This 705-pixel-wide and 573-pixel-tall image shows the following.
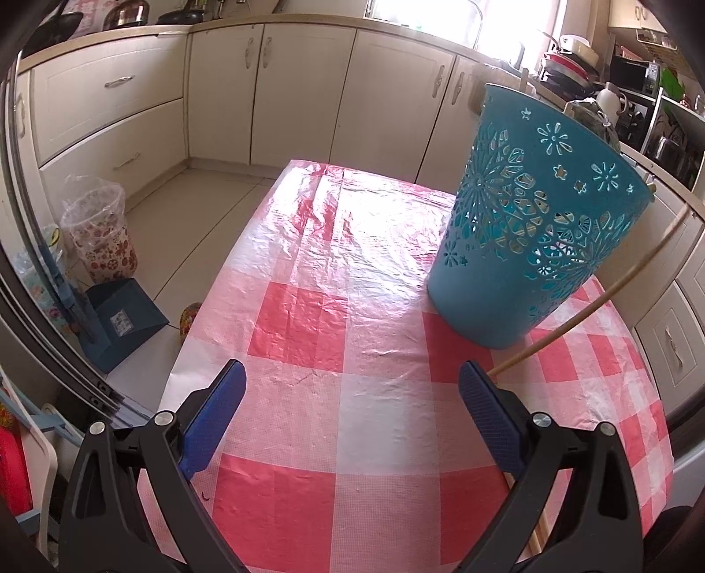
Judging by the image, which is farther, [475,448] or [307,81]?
[307,81]

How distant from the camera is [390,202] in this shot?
0.295m

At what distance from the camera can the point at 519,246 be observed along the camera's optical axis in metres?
0.124

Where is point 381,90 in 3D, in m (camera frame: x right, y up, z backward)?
(0.114, 0.730, -0.811)

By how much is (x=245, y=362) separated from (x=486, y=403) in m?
0.118

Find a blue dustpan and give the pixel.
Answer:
(124, 322)

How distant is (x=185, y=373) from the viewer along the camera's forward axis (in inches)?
4.68

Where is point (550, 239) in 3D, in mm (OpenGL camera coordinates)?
(102, 24, -110)

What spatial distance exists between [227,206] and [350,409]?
1053 mm

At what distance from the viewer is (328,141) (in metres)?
0.993

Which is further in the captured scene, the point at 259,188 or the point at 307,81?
the point at 259,188

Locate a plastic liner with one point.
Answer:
[99, 234]

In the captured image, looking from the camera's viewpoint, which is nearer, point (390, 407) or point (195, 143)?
point (390, 407)

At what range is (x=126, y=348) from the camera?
0.477 meters

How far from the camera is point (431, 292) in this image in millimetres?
204

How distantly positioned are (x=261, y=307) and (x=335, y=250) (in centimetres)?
8.2

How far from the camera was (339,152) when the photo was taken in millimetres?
1022

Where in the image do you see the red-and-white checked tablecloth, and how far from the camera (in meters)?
[344,282], 0.194 meters

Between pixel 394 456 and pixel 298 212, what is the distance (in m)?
0.208

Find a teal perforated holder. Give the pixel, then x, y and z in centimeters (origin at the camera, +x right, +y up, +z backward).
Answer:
[529,229], at (9.2, 2.9, -11.5)

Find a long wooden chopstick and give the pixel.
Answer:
[617, 287]

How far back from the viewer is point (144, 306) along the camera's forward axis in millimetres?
576
